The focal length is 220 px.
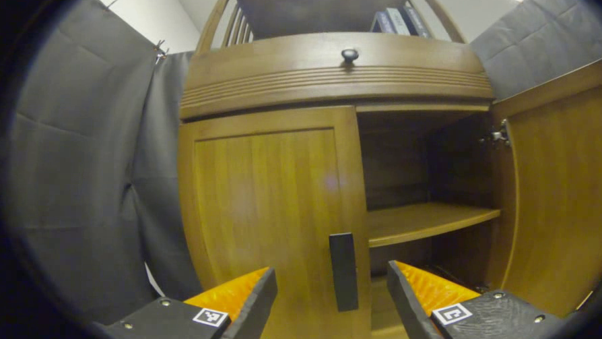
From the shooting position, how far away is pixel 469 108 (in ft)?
0.336

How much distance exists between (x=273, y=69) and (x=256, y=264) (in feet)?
0.398

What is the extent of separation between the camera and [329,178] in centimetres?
10.3

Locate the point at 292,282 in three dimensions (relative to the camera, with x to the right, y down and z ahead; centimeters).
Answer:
(-0.7, 7.1, 10.4)

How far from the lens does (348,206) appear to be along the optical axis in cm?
10.2

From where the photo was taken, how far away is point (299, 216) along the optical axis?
10.4cm

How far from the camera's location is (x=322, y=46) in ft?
0.349

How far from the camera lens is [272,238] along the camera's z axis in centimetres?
10.5

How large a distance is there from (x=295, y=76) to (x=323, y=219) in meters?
0.085

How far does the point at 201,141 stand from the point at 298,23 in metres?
0.252

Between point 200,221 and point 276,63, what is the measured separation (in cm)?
10.7

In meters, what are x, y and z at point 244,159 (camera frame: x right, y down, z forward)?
(-0.029, -0.006, 0.106)

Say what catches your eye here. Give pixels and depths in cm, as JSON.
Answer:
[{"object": "shoe cabinet", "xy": [336, 82], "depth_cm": 10.3}, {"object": "round dark knob", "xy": [349, 55], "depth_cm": 9.8}]

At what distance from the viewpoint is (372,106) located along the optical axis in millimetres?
106

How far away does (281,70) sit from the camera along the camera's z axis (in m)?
0.107
